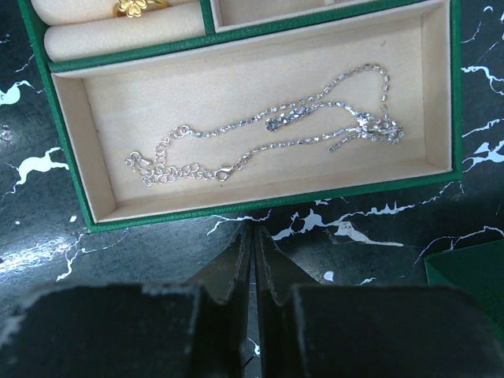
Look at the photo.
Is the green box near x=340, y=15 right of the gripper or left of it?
right

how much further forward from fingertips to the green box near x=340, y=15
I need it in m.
0.037 m

